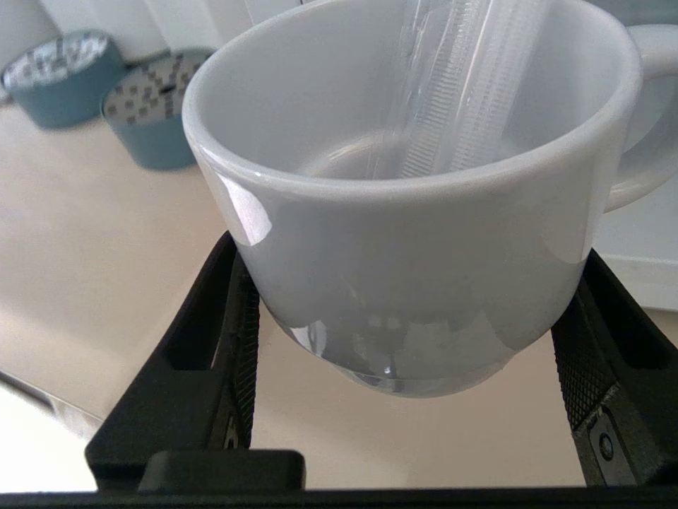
Operator: What's the camera's distance to the beige counter at <51, 234>? Measure in centimeters. Tell me briefly.
Robot: 42.9 cm or so.
Operator: Can you tell how far the cup at <404, 234> is from the camera? Measure in centimeters. Tell me briefly.
Robot: Close to 6.4 cm.
Operator: Which would the camera see as farther away: the surface at <409, 365> or the surface at <197, 55>? Tell me briefly.
Robot: the surface at <197, 55>
Operator: Next: the surface at <575, 334> or the surface at <158, 281>, which is closer to the camera? Tell me briefly.
Robot: That's the surface at <575, 334>.
Operator: Camera-to-surface at <46, 271> range? Measure in centimeters. Tell me briefly.
Robot: About 39.5 cm from the camera.
Operator: Distance of the surface at <546, 467> from the lens? Measure in centimeters. Tell me briefly.
Robot: 20.7 cm.
